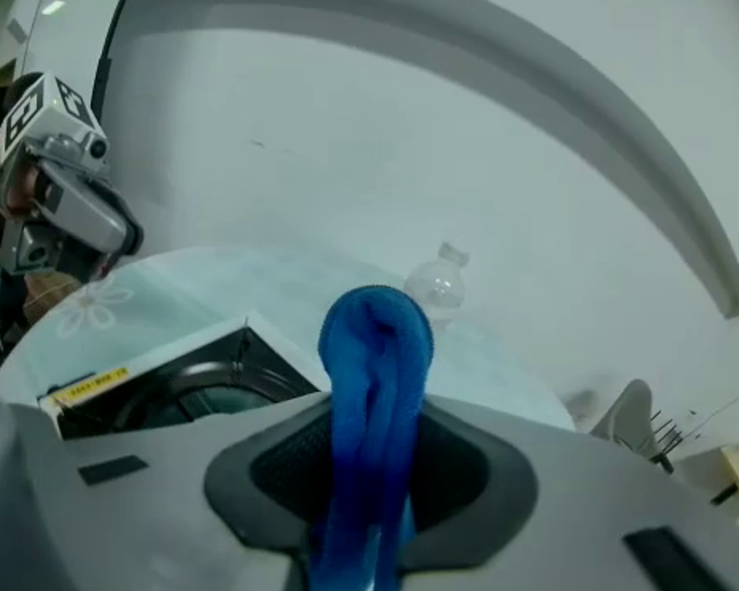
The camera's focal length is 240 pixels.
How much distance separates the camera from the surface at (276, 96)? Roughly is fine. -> 53 centimeters
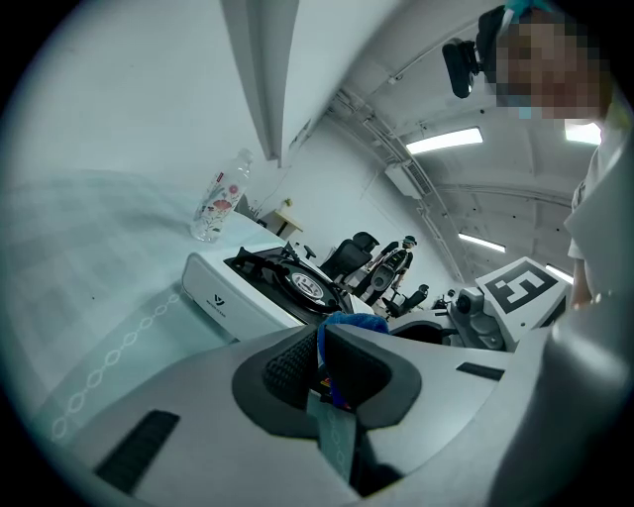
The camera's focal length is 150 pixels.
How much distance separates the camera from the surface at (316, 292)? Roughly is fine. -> 26 centimeters
